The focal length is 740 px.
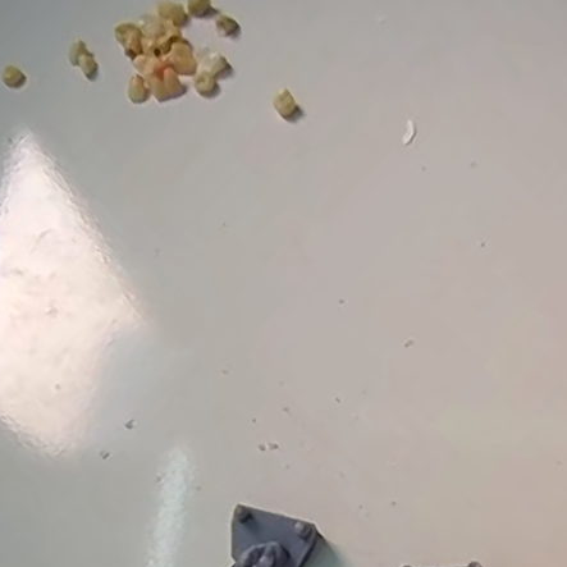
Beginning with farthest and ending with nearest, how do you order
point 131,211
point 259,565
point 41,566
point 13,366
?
point 131,211 > point 13,366 > point 41,566 > point 259,565

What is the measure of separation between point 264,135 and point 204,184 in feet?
0.121

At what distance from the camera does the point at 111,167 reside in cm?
33.8

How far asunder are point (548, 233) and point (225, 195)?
137 mm

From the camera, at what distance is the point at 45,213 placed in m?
0.329

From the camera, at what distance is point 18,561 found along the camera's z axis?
0.255 metres

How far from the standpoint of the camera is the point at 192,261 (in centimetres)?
31.0

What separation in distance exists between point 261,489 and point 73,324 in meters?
0.104

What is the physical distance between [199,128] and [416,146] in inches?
3.88

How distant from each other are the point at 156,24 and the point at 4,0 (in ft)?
0.489

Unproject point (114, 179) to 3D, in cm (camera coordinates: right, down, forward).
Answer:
(-7.2, -4.4, 33.4)

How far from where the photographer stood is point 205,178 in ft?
1.088

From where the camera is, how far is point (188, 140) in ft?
1.128

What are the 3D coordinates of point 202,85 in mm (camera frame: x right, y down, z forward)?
(-36, -90, 354)

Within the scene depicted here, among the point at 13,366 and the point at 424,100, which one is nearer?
the point at 13,366

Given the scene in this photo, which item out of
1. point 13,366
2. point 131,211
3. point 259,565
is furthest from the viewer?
point 131,211

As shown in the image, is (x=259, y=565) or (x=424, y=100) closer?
(x=259, y=565)

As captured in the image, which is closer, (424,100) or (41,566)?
(41,566)

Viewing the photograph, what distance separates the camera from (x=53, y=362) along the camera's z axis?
0.959ft

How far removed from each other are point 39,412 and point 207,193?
114 mm

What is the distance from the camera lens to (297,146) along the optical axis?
336 mm

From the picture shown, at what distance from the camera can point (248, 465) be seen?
0.261m

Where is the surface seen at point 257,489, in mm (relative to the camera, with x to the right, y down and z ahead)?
(-9, 73, 256)
